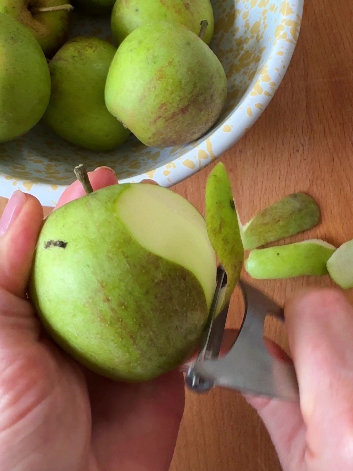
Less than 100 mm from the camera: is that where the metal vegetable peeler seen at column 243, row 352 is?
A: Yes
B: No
B: No
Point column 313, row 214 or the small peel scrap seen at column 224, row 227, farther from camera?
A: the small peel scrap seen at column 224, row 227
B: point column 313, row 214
B: point column 313, row 214
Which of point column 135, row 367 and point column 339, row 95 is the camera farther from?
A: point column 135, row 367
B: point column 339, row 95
B: point column 339, row 95
